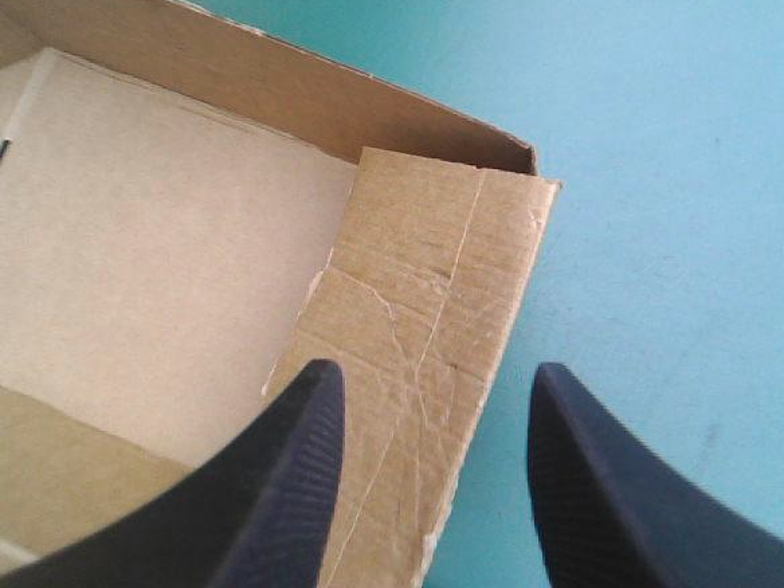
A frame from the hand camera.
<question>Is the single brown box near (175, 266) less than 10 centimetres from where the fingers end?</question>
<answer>No.</answer>
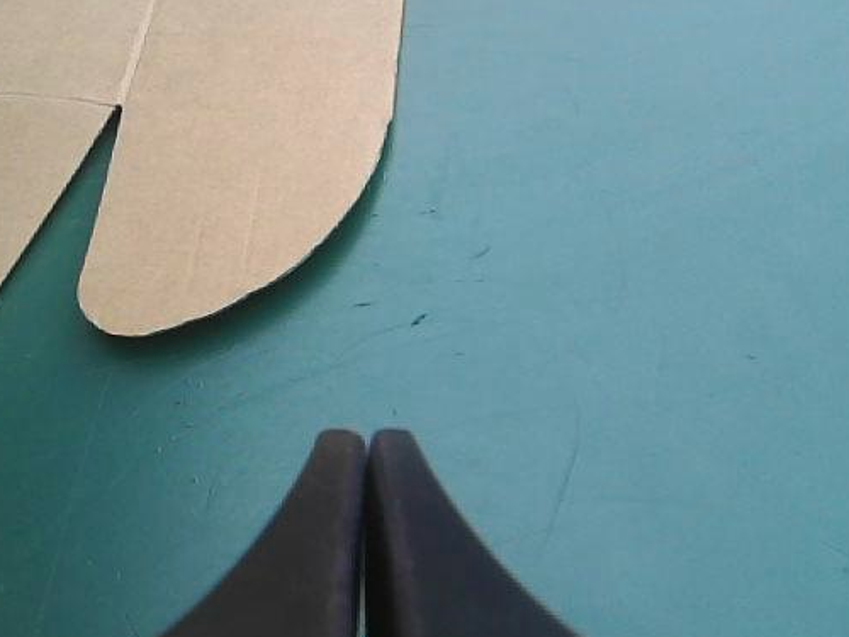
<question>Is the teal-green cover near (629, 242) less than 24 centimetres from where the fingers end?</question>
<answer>Yes.</answer>
